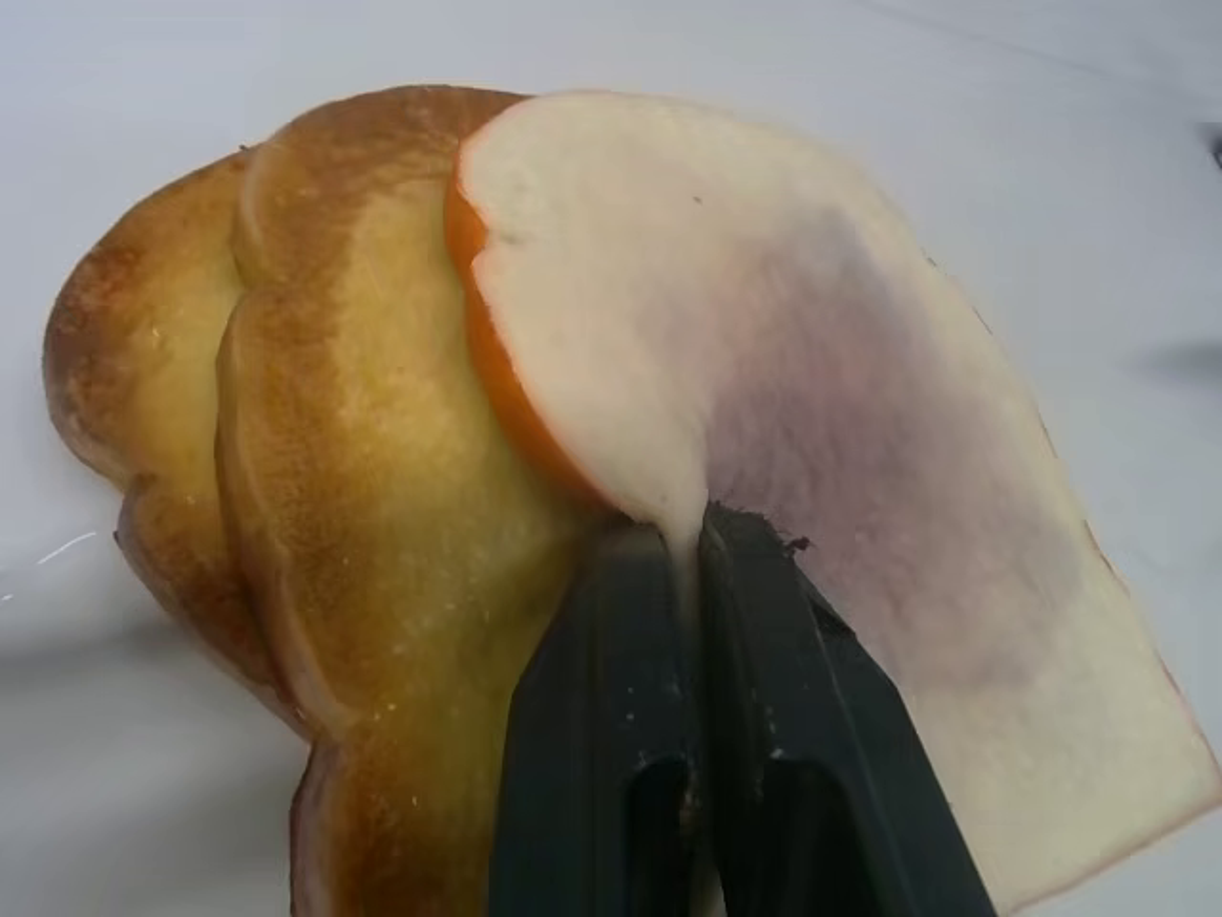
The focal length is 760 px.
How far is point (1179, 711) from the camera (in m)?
0.120
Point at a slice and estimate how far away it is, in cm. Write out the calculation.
Location: (409, 554)
Opposite edges: (236, 536), (546, 483)
Size in pixels = √((546 - 236)² + (536 - 483)²) = 314 px
Physical size ≈ 3.5 cm
Distance = focal length × physical size / size in pixels = 760 × 3.5 / 314 = 8.5 cm
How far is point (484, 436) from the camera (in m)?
0.091
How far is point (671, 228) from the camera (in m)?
0.112
